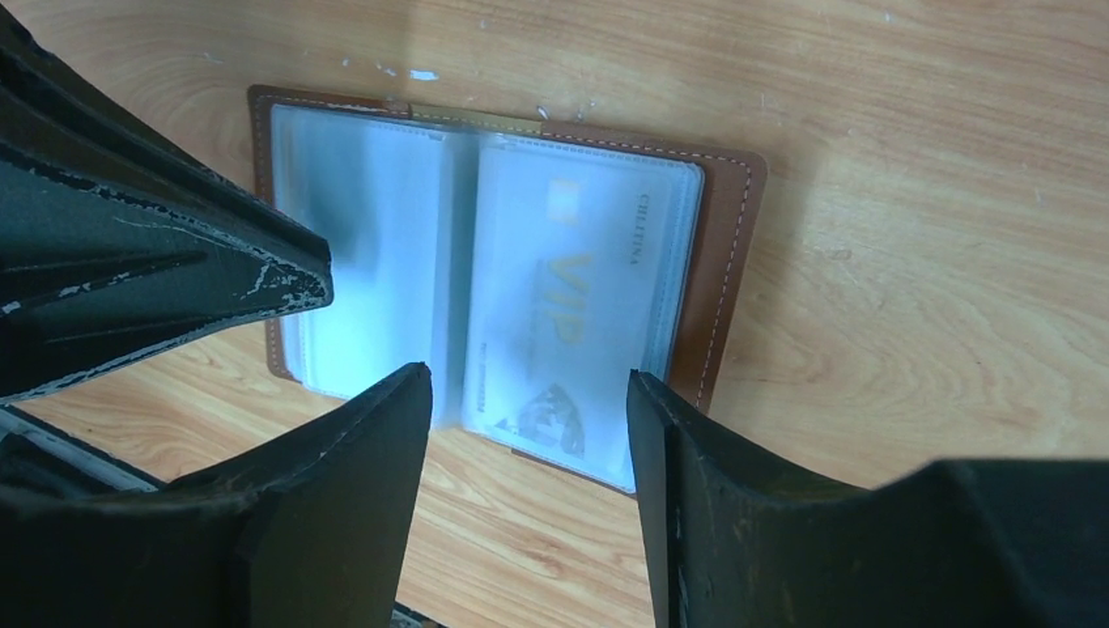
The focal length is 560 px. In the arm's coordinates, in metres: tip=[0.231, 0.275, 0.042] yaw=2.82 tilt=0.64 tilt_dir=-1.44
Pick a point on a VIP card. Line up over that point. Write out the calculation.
VIP card: pixel (570, 321)
Spot straight below the gripper: (542, 360)
Gap right in the picture ≈ 0.009 m
Gap up in the picture ≈ 0.012 m
Picture right, in the arm's axes = (cos(yaw), sin(yaw)) = (cos(2.82), sin(2.82)) = (-0.949, 0.316)
Picture up, in the arm's axes = (-sin(yaw), cos(yaw)) = (-0.316, -0.949)
Move = gap right · picture right + gap up · picture up = 0.009 · (-0.949, 0.316) + 0.012 · (-0.316, -0.949) = (-0.012, -0.009) m
Target = tip + move = (0.231, 0.275) + (-0.012, -0.009) = (0.219, 0.266) m
Distance to move = √((-0.012)² + (-0.009)²) = 0.015 m
Lined up already (within 0.02 m)? 0.015 < 0.02, so yes
